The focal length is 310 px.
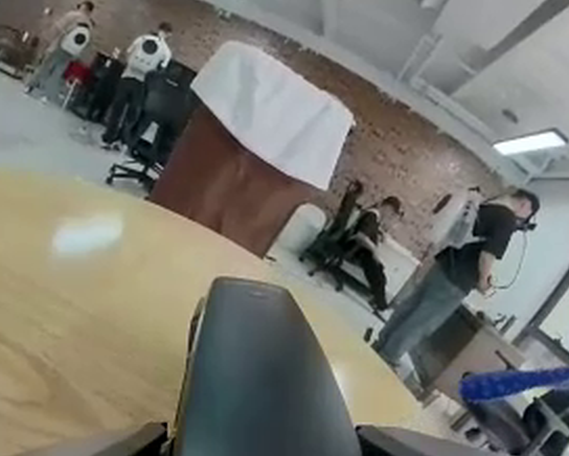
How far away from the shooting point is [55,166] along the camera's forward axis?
2209 millimetres

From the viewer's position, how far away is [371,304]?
3611mm

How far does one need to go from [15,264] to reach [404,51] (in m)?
4.088

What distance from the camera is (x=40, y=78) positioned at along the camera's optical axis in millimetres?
3663

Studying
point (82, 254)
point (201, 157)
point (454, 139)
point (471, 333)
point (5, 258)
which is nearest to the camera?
point (5, 258)

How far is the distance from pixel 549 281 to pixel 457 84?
229.8cm

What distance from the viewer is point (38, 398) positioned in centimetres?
10.6

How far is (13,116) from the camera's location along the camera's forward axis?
264.9 centimetres

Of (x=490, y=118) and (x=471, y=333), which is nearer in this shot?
(x=471, y=333)

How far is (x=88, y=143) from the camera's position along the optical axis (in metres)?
3.118

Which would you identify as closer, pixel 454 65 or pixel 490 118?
pixel 454 65

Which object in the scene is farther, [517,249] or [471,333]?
[517,249]

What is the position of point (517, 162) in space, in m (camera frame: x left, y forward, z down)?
(-3.121, 3.813, -0.967)

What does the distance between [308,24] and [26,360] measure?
185.64 inches

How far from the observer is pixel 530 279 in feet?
10.009

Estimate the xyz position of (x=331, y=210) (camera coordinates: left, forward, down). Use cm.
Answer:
(-61.5, 415.5, -23.8)

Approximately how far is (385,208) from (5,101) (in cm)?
458.1

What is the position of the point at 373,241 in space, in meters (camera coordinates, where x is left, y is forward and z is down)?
(-0.933, 3.287, 0.130)

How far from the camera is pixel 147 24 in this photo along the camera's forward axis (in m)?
4.078

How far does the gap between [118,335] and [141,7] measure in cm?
551.0

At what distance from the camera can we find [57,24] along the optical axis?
3.573 metres

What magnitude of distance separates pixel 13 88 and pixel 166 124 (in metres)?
3.400

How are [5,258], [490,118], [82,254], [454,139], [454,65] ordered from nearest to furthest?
[5,258] < [82,254] < [454,65] < [490,118] < [454,139]
